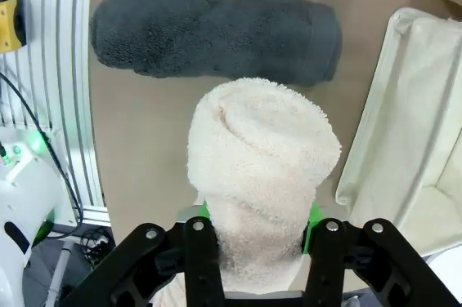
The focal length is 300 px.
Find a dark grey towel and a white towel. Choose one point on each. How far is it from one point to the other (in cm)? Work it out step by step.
Dark grey towel: at (159, 29), depth ≈ 20.3 cm
White towel: at (264, 145), depth ≈ 11.0 cm
Offset across the image ≈ 10.6 cm
Depth offset = 20.3 − 11.0 = 9.3 cm
Straight-line distance = √(offset across the image² + depth offset²) = √(10.6² + 9.3²) = 14.1 cm
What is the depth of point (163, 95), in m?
0.297
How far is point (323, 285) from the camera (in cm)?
7.7
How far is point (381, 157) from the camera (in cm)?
31.6
